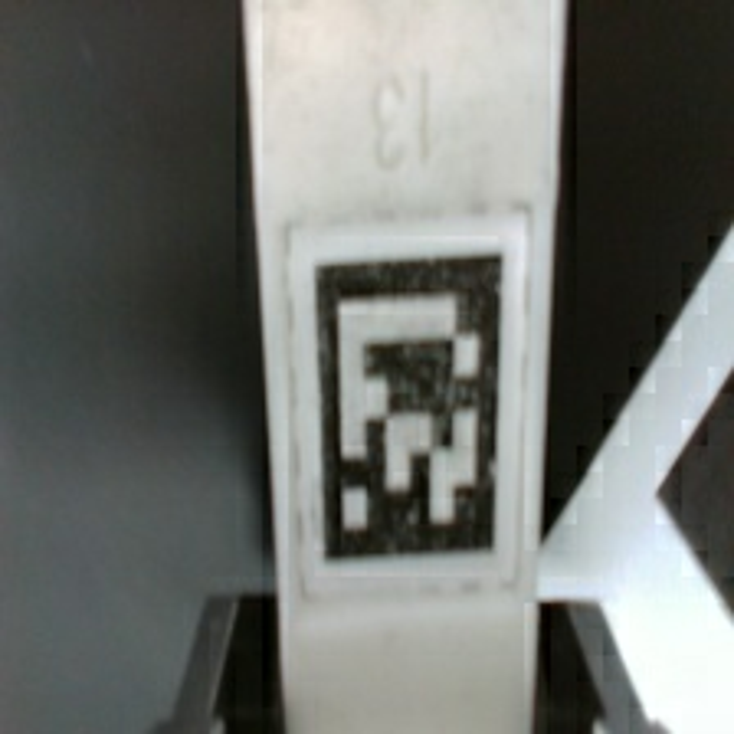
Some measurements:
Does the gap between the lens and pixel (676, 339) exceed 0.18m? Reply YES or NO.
NO

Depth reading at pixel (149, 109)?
0.081m

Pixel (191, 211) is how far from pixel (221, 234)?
0.005m

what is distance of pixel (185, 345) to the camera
0.088m

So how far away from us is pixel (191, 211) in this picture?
0.084m

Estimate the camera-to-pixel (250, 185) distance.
0.083m

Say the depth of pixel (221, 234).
0.085m

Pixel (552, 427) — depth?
0.091m

